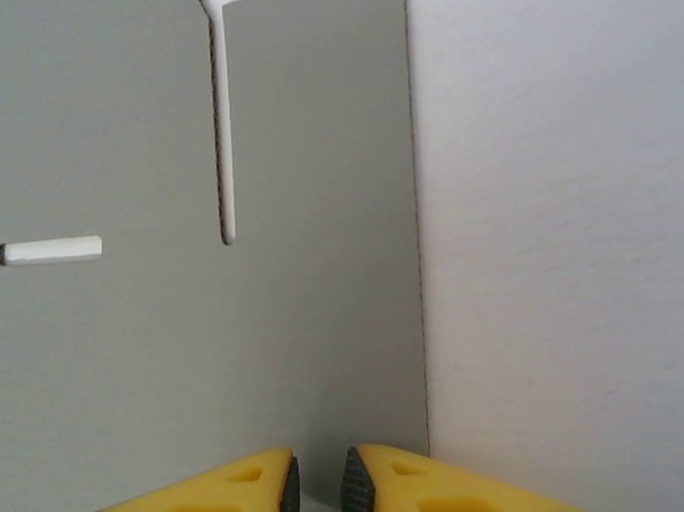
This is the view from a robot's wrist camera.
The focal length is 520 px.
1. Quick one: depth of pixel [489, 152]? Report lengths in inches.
3.3 inches.
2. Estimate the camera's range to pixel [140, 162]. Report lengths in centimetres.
About 10.6 centimetres.
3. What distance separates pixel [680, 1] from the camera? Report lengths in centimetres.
7.5 centimetres or so.
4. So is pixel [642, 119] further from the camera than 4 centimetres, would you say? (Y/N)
Y.
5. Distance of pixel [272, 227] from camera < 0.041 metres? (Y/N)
N.
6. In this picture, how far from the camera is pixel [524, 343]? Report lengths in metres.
About 0.082 metres.
